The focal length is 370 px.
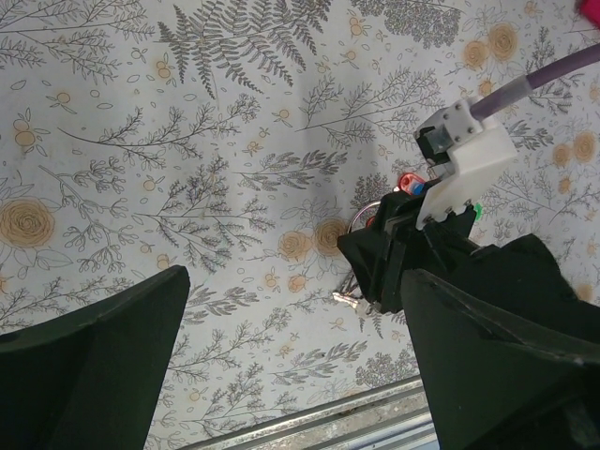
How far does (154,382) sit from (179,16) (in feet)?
0.958

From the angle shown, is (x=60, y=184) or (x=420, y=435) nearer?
(x=60, y=184)

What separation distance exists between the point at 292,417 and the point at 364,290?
17.0 cm

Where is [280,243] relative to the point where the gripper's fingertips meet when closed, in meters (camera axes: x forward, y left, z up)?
(0.202, 0.017, 0.006)

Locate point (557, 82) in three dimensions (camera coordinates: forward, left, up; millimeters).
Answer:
(430, -304, 176)

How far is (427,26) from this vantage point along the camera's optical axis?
14.43 inches

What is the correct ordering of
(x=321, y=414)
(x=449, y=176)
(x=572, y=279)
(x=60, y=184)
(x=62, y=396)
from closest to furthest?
(x=62, y=396), (x=449, y=176), (x=60, y=184), (x=321, y=414), (x=572, y=279)

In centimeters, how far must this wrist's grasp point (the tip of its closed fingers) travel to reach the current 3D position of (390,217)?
12.5

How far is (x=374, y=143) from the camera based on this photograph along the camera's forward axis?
14.43 inches

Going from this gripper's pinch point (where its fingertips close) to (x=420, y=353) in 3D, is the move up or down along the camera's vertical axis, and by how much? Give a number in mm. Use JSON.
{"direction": "down", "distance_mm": 27}

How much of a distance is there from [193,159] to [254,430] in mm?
277

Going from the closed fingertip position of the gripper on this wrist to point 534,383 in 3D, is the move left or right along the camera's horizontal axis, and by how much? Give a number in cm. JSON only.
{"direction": "right", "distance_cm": 4.7}

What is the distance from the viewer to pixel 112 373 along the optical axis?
9.1cm

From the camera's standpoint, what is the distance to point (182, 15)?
0.296 meters

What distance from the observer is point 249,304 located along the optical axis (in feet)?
1.149

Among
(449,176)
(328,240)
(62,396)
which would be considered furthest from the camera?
(328,240)

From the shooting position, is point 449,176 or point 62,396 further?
point 449,176

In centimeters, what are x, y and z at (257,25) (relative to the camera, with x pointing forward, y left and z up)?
(31.6, 3.9, 17.8)

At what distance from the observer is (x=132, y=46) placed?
0.288 metres

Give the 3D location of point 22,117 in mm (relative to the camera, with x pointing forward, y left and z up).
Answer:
(273, 212, 85)

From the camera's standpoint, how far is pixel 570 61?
164 mm

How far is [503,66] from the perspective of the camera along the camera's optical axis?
40.2cm

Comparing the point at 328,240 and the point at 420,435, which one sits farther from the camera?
the point at 420,435

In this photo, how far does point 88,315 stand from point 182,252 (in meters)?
0.239

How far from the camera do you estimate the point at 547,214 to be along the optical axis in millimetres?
455

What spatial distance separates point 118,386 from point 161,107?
0.261m

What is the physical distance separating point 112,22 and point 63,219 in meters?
0.160
